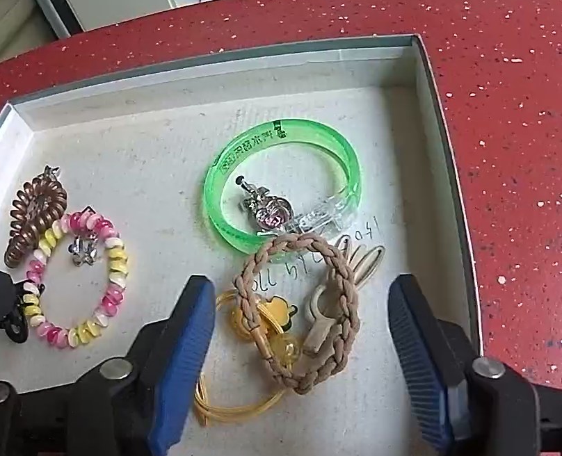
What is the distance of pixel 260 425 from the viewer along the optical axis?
6.29 inches

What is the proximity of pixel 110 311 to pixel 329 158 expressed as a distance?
5.24 inches

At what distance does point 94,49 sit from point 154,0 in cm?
61.0

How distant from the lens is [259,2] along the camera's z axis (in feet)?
1.045

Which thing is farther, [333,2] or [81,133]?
[333,2]

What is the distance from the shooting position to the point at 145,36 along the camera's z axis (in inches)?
13.05

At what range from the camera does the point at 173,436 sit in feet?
0.252

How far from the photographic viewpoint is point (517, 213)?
0.181 metres

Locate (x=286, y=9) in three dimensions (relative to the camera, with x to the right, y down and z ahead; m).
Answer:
(0.003, -0.170, 0.304)

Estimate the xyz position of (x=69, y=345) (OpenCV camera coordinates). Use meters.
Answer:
(-0.106, 0.061, 0.191)

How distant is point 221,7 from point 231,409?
308mm

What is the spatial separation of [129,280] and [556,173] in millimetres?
223

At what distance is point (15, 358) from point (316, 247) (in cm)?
17.6

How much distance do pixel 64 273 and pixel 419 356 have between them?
19.8cm

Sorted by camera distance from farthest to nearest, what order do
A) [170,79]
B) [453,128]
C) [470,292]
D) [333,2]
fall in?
[333,2]
[170,79]
[453,128]
[470,292]

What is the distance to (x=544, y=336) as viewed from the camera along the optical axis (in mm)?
151

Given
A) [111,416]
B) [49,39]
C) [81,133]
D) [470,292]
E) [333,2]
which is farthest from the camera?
[49,39]

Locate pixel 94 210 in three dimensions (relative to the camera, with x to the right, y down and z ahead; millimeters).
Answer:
(-109, -8, 234)

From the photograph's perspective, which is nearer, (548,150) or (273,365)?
(273,365)

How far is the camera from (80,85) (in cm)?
25.2

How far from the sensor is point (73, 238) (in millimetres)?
224

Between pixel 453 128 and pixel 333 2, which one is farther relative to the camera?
pixel 333 2

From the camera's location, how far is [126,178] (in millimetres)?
240
